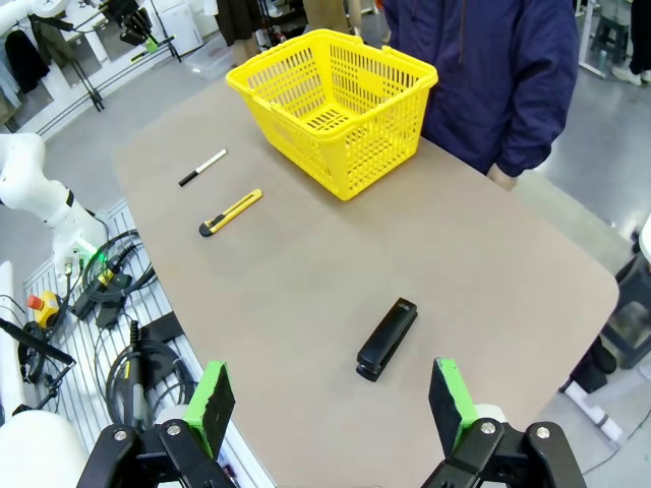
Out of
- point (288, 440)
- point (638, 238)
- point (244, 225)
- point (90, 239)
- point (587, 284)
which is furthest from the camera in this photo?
point (638, 238)

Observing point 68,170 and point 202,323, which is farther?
point 68,170

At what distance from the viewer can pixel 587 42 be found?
2.14 metres

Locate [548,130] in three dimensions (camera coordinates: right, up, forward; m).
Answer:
(0.429, 0.235, 0.592)

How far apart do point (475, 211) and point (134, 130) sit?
10.066 feet

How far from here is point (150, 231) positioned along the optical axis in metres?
0.73

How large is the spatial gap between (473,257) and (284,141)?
0.41m

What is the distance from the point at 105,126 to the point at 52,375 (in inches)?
123.66

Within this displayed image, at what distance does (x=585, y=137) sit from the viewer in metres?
1.88

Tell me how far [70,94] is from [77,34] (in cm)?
71.9

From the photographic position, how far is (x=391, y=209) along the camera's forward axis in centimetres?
63.8

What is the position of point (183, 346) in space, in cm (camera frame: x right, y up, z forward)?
(-29.9, -19.7, 72.2)

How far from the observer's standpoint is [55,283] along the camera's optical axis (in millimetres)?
910

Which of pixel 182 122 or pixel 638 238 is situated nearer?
pixel 182 122

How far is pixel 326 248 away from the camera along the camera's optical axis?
0.62 meters

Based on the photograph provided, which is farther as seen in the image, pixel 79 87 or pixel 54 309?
pixel 79 87

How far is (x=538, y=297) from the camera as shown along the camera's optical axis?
1.628ft

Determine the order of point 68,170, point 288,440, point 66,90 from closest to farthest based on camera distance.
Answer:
point 288,440 → point 68,170 → point 66,90

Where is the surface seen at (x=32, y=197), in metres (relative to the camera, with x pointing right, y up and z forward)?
(-0.710, 0.134, 0.684)

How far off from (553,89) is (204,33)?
4.14 meters

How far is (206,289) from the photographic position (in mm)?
617

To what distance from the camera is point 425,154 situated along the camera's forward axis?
702 mm

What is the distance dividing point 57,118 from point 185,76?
5.676ft
